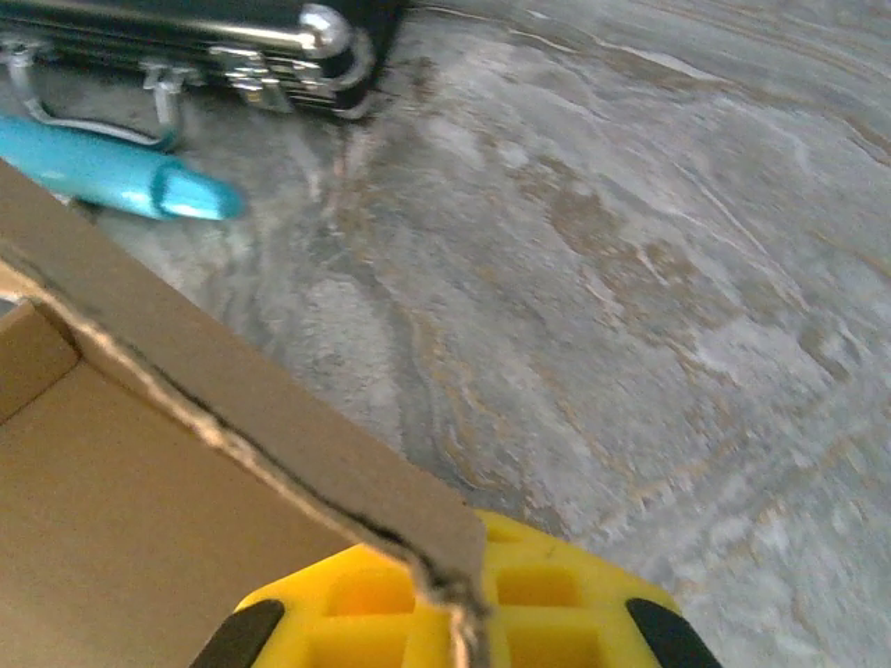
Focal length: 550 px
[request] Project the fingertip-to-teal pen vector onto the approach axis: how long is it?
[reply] Roughly 211 millimeters
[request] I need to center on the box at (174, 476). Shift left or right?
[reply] Left
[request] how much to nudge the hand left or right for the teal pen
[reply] Left by 184 millimeters
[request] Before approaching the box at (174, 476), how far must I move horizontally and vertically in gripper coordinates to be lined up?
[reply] Left by 116 millimeters, down by 80 millimeters
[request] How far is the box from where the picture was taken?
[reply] Roughly 229 millimeters
